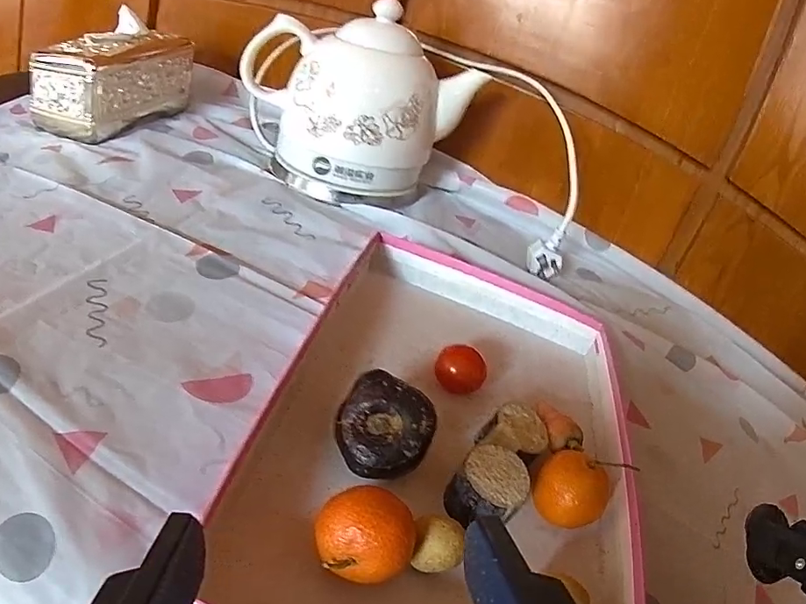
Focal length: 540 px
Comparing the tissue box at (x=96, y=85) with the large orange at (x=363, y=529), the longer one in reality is the tissue box.
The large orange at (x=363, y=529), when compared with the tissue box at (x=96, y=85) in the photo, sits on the right.
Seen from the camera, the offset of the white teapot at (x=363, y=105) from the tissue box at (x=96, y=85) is 26.3 cm to the right, 6.3 cm down and 3.0 cm back.
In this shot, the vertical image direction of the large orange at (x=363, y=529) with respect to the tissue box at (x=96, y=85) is down.
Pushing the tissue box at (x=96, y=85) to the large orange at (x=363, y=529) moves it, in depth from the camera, closer
